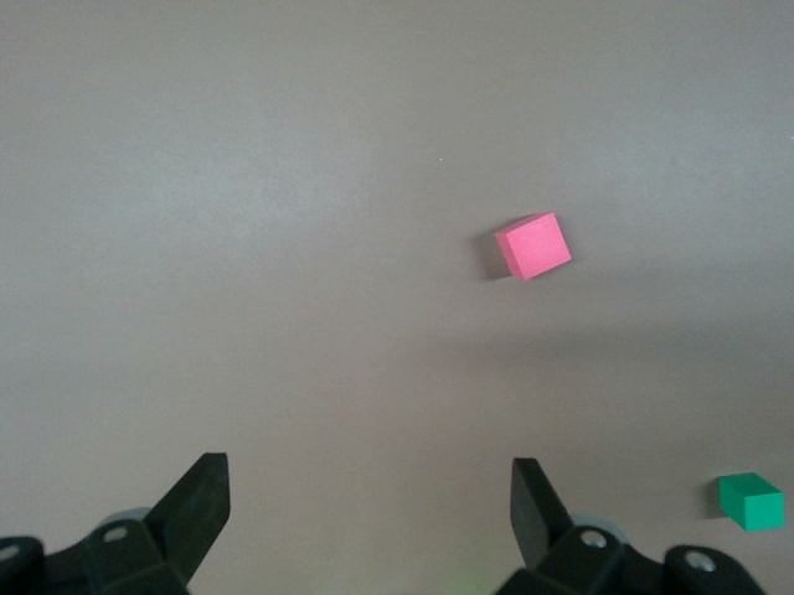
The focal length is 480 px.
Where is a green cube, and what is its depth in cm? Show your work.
Position in the image: (751, 501)
Edge pixels: (751, 474), (751, 529)
Size in the image = 529 − 474 = 55 px
Real size ≈ 7.1 cm
Depth = focal length × real size / size in the image = 480 × 7.1 / 55 = 62.0 cm
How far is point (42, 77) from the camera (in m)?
0.570
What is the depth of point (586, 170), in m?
0.590
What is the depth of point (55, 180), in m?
0.588
